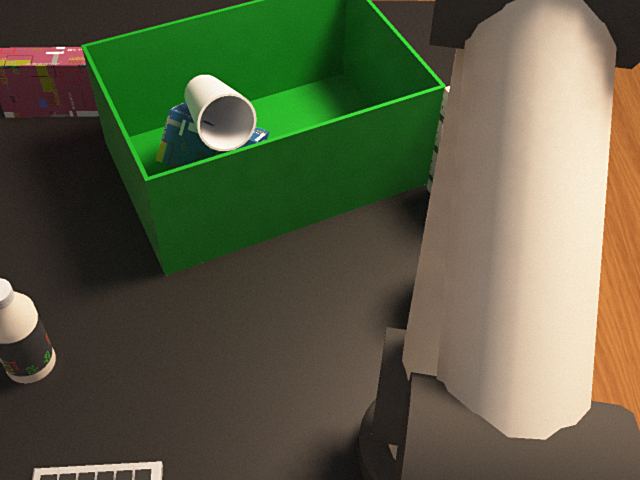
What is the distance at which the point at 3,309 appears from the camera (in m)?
0.824

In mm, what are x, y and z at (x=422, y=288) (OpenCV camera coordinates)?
(80, 38, 636)

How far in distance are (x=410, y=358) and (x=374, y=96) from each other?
1.877 ft

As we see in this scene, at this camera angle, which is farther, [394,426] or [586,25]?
[394,426]

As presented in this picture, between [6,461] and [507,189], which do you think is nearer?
[507,189]

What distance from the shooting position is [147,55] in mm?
1074

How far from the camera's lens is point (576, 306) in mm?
412

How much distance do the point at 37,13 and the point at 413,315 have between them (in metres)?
0.975

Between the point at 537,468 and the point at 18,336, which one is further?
the point at 18,336

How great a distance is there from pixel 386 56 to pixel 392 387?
54.0 centimetres

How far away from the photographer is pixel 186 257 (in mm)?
1001

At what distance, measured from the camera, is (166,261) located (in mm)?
989

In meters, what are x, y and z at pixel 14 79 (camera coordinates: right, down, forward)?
(-0.426, -0.224, 1.131)

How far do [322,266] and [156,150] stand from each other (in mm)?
308

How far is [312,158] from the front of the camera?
972 mm

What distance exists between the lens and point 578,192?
0.414m

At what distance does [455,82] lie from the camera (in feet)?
1.671
